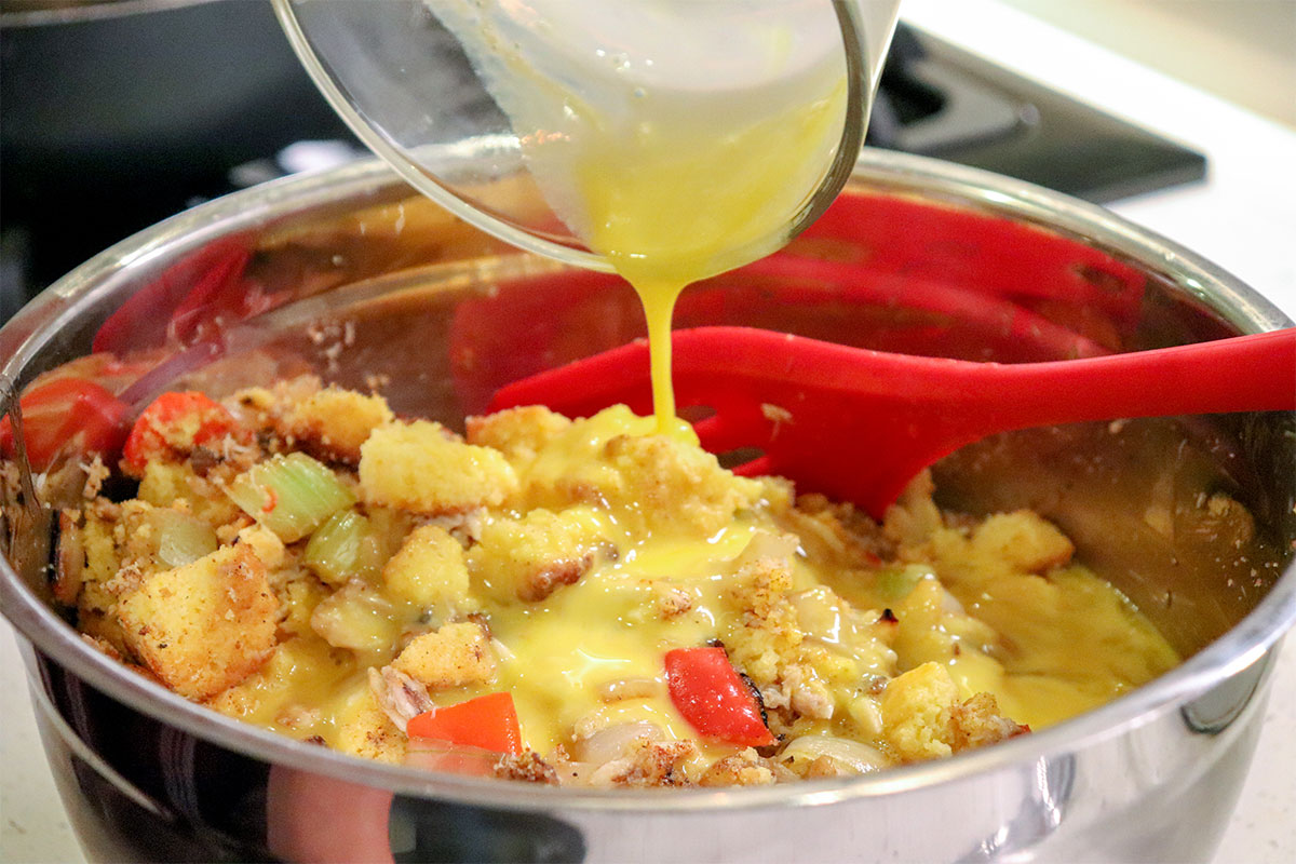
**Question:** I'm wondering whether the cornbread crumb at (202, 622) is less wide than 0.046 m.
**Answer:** Yes

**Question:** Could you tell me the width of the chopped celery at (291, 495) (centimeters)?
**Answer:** 1.6 cm

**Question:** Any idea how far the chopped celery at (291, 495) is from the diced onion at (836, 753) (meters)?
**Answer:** 0.111 m

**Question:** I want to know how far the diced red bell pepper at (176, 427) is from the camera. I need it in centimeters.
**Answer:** 35.2 cm

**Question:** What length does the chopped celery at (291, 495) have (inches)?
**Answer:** 0.9 in

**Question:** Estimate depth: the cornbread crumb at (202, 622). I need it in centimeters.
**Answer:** 31.0 cm

